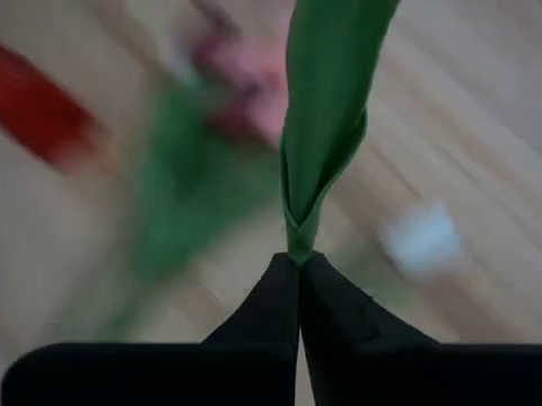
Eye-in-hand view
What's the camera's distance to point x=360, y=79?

About 95 mm.

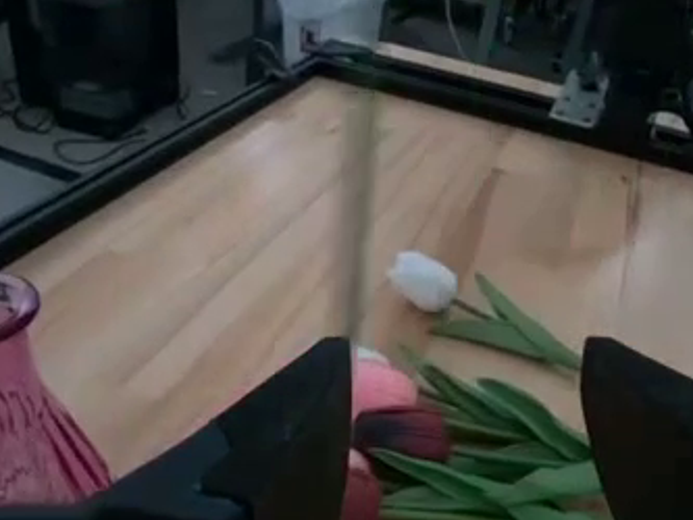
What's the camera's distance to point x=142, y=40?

About 2498 mm.

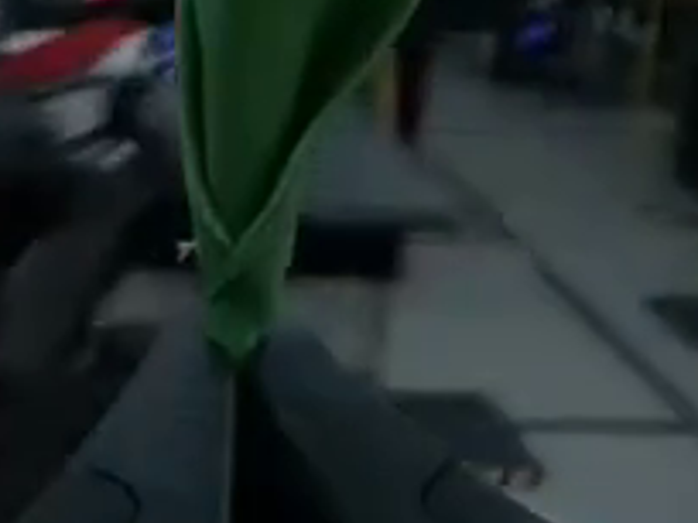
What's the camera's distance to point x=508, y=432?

About 2736 mm.

